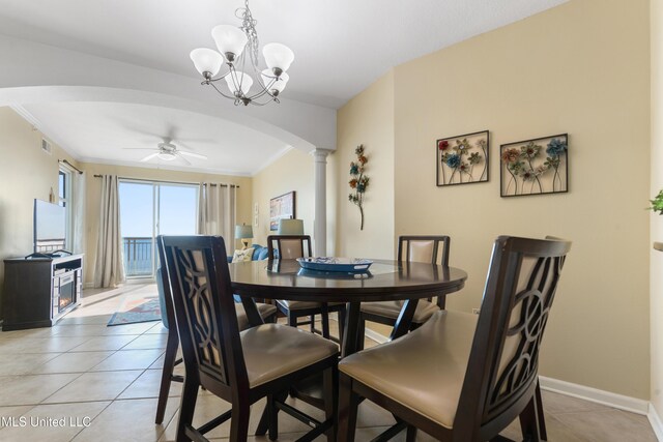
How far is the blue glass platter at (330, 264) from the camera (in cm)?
143.4
